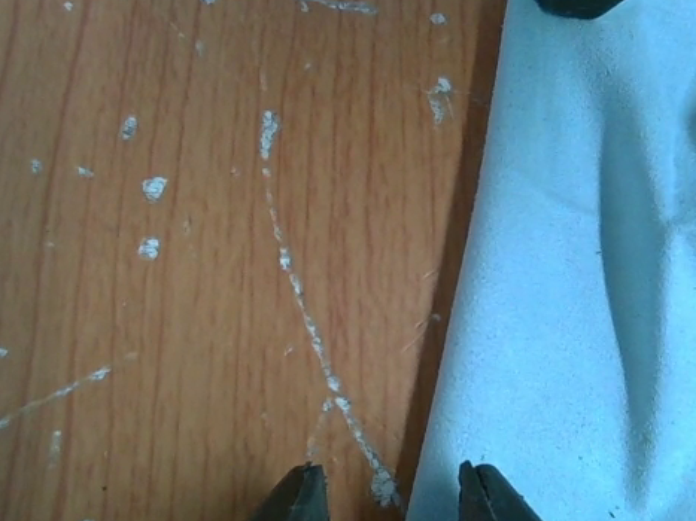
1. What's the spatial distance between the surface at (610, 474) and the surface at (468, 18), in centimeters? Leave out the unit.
10.1
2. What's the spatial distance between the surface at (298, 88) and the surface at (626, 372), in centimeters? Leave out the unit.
8.8
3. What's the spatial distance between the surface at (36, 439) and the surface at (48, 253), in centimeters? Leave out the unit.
3.3
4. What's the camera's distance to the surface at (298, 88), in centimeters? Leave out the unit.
12.4
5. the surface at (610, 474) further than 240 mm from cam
no
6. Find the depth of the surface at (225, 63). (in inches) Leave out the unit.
4.9
